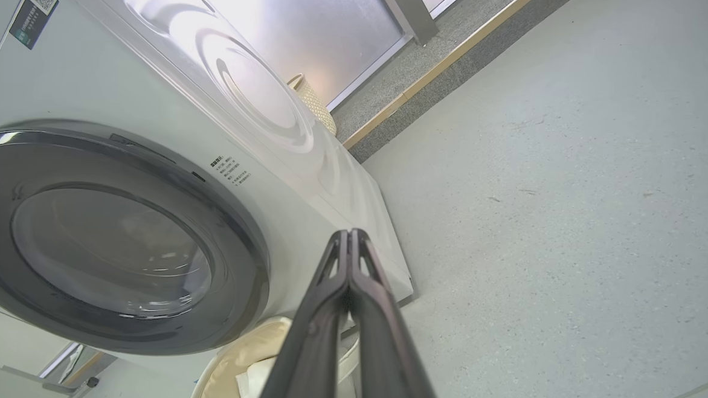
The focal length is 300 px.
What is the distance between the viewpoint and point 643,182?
0.493m

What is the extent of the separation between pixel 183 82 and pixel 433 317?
22.75 inches

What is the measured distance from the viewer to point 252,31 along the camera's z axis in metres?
1.108

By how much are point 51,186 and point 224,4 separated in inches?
37.22

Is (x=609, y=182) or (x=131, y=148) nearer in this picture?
(x=131, y=148)

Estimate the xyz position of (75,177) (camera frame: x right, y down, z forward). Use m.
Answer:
(-0.372, -0.028, 0.377)

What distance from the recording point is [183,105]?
35.6 centimetres

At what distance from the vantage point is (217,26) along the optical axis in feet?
1.852

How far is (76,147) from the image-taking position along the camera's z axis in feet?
1.090

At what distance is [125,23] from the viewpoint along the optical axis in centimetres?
32.8

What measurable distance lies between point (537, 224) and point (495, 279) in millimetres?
137

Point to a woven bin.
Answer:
[316, 103]

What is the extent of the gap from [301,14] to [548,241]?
3.658 ft

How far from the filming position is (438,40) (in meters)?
1.114

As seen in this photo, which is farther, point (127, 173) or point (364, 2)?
point (364, 2)

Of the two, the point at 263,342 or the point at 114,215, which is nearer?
the point at 114,215

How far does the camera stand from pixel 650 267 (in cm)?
41.7

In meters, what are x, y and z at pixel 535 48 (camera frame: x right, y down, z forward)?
(0.576, -0.480, 0.926)
